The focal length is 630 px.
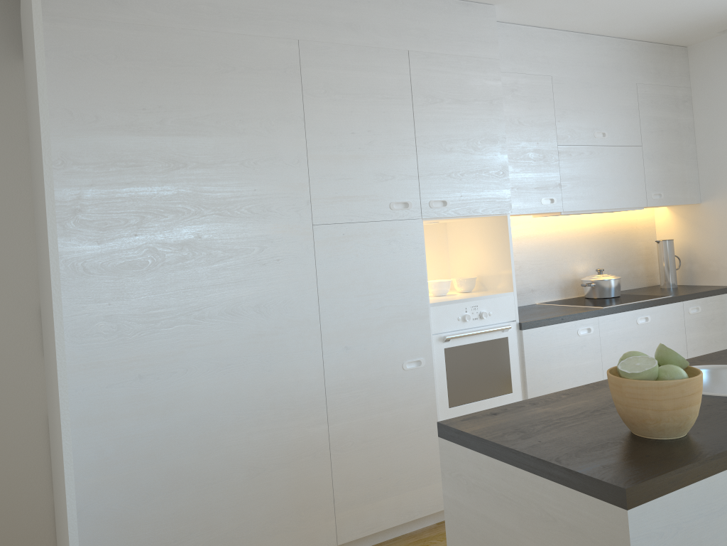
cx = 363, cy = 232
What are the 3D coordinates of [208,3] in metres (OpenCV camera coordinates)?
(-0.66, -0.98, 2.68)

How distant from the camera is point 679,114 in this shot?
14.9ft

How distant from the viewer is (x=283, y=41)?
112 inches

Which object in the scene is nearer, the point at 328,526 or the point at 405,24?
the point at 328,526

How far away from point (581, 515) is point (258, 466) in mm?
1719

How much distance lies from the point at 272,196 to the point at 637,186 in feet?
8.88

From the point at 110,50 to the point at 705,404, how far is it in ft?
7.81

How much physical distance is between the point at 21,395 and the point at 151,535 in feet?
2.95

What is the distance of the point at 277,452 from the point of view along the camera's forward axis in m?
2.72

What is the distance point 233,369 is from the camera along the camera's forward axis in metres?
2.65

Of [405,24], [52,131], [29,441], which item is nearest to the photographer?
[52,131]

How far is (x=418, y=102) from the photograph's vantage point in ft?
10.4

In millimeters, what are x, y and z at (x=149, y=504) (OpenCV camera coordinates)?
(-838, 1059, 2459)

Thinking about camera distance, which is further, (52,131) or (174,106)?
(174,106)

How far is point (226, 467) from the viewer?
8.57 feet

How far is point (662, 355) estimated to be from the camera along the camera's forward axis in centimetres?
149

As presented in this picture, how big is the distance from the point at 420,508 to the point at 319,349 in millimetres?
967

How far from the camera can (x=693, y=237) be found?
466cm

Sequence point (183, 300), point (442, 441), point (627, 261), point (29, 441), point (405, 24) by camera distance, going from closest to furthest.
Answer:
point (442, 441) → point (183, 300) → point (29, 441) → point (405, 24) → point (627, 261)

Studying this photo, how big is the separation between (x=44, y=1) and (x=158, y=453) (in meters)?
1.79

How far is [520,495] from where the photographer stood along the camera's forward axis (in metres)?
1.42

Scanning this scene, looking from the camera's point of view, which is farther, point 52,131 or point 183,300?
point 183,300

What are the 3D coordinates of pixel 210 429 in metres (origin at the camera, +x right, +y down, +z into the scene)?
(-0.63, 0.81, 2.59)
